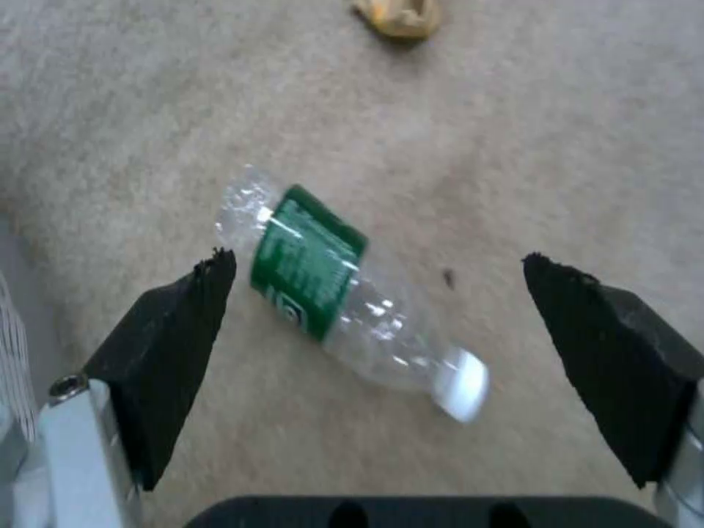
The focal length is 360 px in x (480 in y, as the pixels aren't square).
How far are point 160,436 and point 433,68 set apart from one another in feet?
1.075

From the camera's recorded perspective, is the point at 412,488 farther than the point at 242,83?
No

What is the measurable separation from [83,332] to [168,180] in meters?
0.103

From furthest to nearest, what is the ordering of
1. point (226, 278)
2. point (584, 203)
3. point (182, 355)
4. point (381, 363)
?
point (584, 203)
point (381, 363)
point (226, 278)
point (182, 355)

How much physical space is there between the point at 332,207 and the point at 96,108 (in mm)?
212

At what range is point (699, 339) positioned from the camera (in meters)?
0.275

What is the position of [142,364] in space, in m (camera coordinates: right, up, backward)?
(-0.043, -0.016, -0.073)

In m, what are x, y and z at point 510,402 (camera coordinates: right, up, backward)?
(0.112, -0.074, -0.253)

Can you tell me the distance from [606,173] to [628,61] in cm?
11.0

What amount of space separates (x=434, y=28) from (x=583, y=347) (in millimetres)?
316

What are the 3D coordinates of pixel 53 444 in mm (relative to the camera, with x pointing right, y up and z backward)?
(-49, -22, -58)

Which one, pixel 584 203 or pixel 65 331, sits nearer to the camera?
pixel 65 331

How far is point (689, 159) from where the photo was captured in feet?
1.061

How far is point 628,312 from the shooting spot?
0.086 metres

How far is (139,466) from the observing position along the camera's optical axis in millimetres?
74

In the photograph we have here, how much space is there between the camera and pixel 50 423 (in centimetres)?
6.1

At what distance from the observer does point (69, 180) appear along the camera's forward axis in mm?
281

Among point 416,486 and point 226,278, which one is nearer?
point 226,278

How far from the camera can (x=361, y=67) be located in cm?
32.9

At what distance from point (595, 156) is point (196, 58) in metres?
0.366

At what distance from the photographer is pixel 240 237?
0.213 m

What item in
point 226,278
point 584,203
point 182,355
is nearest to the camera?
point 182,355

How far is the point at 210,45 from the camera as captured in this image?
0.326m
